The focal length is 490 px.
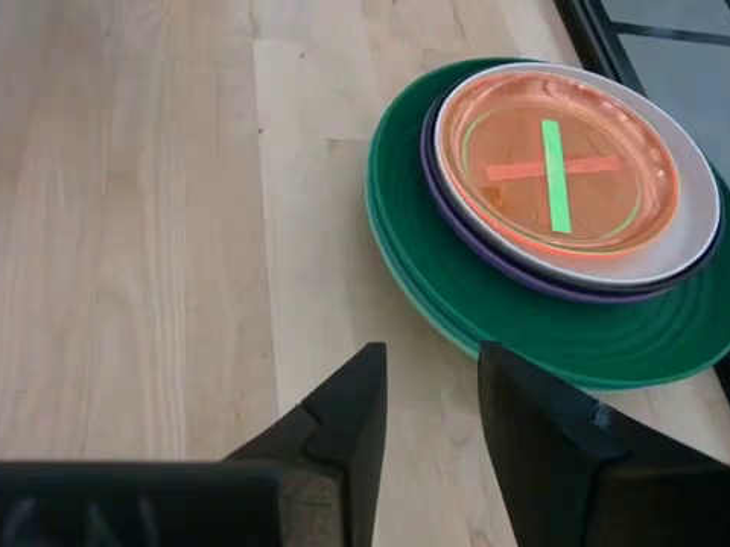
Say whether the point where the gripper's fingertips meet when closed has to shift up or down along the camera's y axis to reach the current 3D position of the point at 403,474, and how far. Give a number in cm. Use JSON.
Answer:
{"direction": "down", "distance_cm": 9.1}

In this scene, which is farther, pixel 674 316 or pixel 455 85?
pixel 455 85

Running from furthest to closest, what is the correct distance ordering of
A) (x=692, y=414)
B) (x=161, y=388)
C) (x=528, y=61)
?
(x=528, y=61)
(x=692, y=414)
(x=161, y=388)

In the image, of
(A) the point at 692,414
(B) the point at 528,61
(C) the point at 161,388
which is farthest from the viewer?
(B) the point at 528,61

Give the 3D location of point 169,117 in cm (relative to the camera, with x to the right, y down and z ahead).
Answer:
(-13.4, -10.7, 34.3)

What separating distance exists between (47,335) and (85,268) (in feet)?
0.14

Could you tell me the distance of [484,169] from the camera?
1.011 ft

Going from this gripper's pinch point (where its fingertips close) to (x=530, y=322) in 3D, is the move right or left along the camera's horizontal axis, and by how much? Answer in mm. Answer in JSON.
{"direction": "right", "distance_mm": 77}

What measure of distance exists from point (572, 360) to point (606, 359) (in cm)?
2.2

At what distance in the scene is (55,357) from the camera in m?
0.26

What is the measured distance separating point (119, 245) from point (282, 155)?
0.12 metres

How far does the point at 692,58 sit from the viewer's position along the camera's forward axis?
212.2 cm

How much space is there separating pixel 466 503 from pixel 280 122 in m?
0.28

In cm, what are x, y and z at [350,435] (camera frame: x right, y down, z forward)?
(-0.2, 2.1, 6.4)

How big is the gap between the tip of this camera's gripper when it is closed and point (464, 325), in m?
0.15

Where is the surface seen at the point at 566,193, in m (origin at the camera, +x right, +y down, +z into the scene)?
(0.129, -0.051, 0.310)

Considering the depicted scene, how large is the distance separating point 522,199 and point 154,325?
229 millimetres

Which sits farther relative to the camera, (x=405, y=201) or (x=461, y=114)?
(x=461, y=114)

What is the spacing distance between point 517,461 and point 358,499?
1.16 inches

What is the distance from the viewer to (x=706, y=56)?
7.050 feet

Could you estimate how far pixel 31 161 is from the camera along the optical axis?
30.8 cm

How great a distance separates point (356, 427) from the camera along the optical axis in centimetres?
6.7

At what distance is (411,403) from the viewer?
0.936 feet

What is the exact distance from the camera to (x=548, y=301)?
28.0 centimetres

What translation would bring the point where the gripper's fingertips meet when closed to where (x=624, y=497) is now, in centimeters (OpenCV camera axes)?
(1.4, 0.6, -5.7)

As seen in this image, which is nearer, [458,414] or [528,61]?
[458,414]

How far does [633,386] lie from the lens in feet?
0.81
